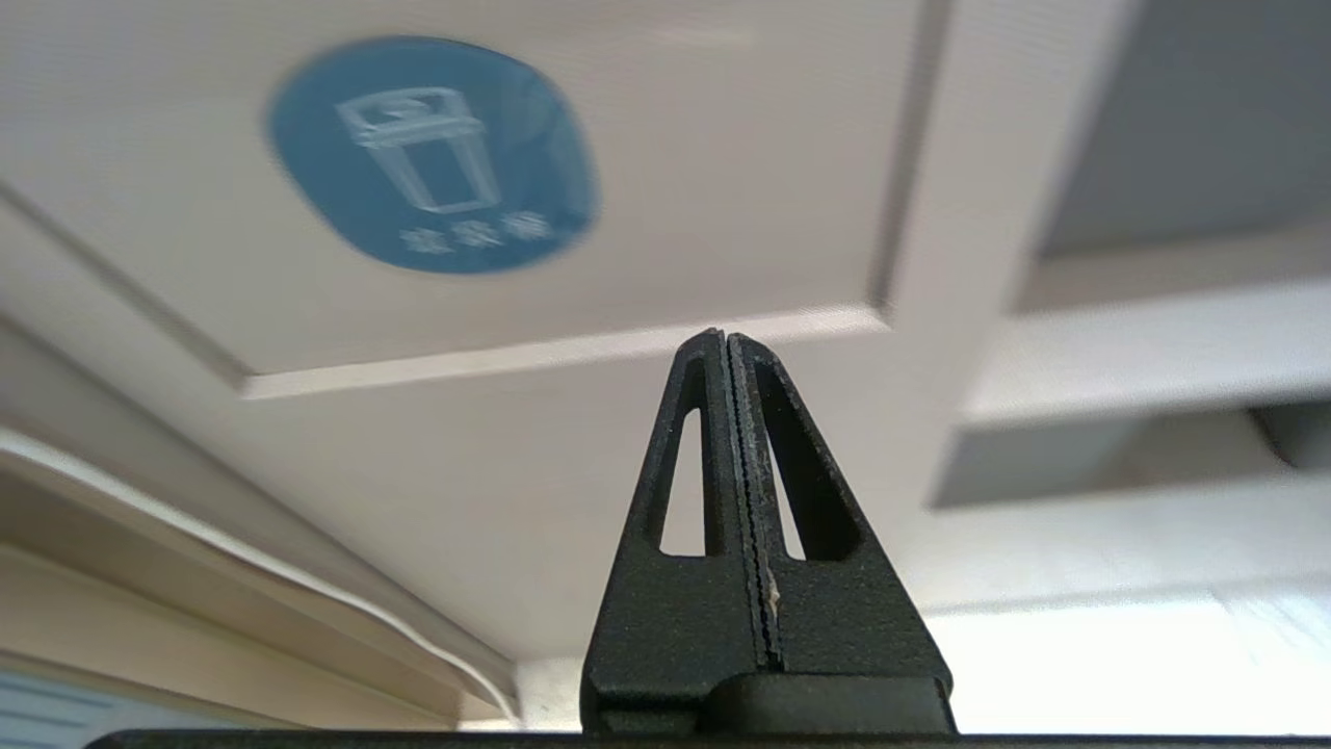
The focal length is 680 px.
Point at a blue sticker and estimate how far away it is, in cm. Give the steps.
Pixel: (432, 156)
Edges: (277, 155), (589, 155)
Apparent size = 589 - 277 = 312 px
True size ≈ 9.7 cm
Distance = focal length * true size / apparent size = 680 * 9.7 / 312 = 21.1 cm
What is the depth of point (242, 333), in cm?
28.0
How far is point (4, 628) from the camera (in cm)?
32.7
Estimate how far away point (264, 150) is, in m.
0.206
